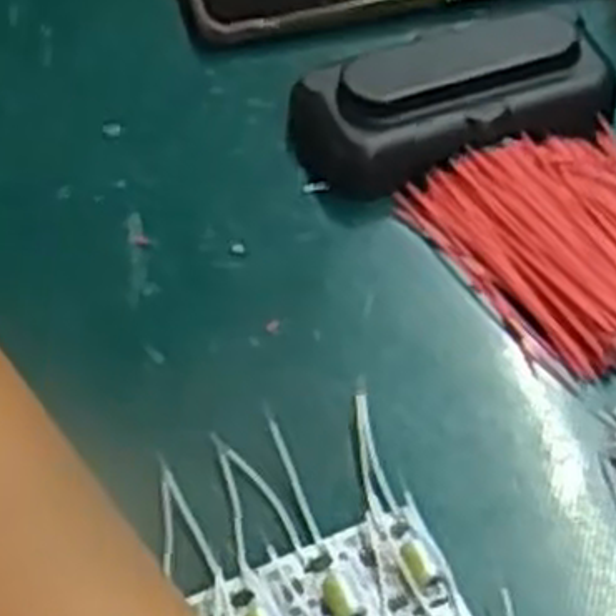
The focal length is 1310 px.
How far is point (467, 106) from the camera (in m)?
0.429
